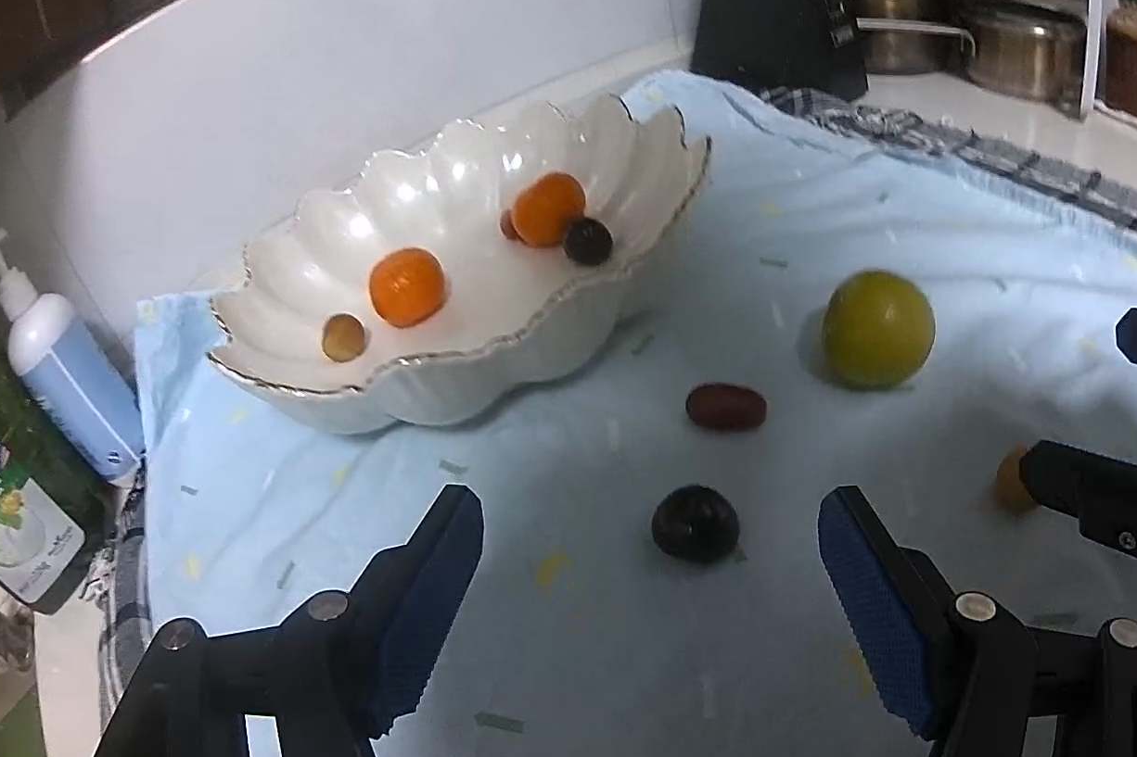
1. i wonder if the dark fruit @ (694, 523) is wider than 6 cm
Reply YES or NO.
NO
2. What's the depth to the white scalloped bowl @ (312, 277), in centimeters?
32.4 cm
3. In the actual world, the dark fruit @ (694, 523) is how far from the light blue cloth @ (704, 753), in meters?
0.073 m
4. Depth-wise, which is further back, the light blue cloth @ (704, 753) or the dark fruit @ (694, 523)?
the dark fruit
